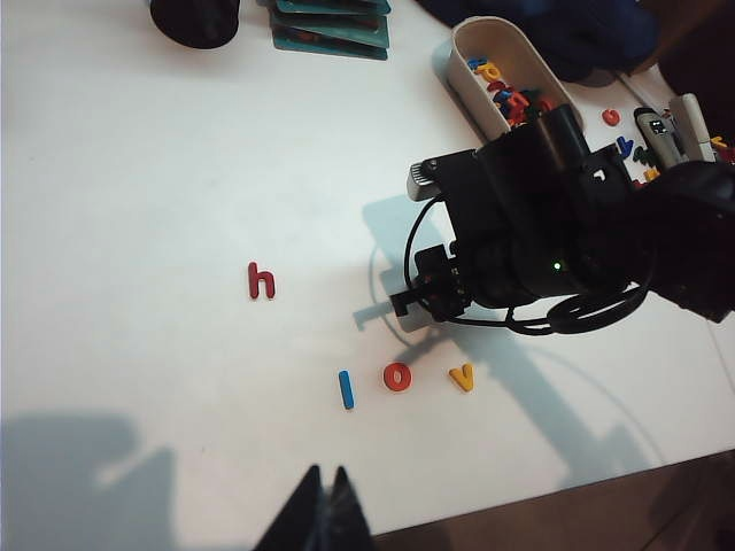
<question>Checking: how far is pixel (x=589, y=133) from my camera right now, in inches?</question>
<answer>The z-distance from the camera to pixel (x=589, y=133) is 26.5 inches.</answer>
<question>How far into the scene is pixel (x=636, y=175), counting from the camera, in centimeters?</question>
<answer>The z-distance from the camera to pixel (x=636, y=175) is 67.5 centimeters.</answer>
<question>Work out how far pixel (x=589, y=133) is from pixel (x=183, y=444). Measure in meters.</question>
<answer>The vector from pixel (x=589, y=133) to pixel (x=183, y=444) has a length of 0.593 meters.</answer>
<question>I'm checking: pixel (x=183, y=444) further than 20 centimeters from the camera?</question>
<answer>yes</answer>
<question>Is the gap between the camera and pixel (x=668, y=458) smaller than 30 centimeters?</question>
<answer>no</answer>
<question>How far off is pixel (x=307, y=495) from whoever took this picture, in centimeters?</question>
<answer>In camera coordinates, pixel (x=307, y=495) has a depth of 8.9 centimeters.</answer>
